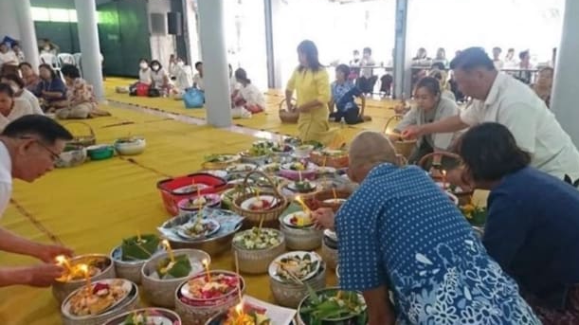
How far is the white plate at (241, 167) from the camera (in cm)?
334.6
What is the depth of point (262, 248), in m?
2.088
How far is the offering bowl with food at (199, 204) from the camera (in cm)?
257.2
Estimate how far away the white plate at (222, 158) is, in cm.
366.4
